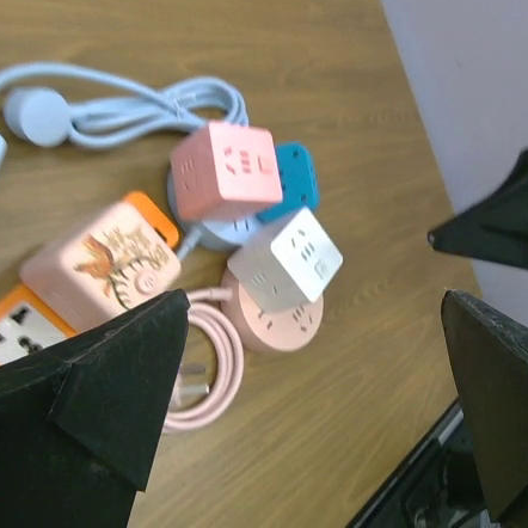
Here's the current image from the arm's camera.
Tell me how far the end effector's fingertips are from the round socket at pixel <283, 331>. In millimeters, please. Approximately 272 millimeters.
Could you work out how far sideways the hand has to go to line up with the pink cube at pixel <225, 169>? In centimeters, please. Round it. 7 centimeters left, roughly.
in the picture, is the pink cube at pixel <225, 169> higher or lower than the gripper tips In the picture, the pink cube at pixel <225, 169> appears higher than the gripper tips.
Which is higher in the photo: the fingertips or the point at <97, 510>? The fingertips are higher in the photo.
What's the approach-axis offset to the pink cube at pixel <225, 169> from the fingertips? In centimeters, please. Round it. The pink cube at pixel <225, 169> is 17 centimeters ahead.
